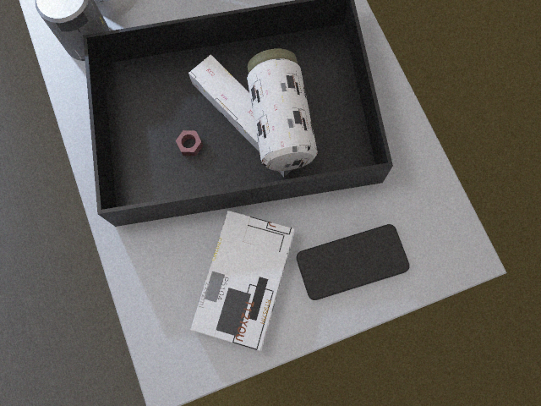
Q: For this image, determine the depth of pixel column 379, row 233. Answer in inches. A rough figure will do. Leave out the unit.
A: 29
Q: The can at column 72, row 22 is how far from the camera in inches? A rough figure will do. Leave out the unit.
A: 29
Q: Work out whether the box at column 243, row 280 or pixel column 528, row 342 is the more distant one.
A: pixel column 528, row 342
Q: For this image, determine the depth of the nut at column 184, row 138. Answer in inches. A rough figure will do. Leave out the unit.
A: 31
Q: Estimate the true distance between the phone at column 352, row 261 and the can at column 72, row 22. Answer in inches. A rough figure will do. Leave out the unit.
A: 20
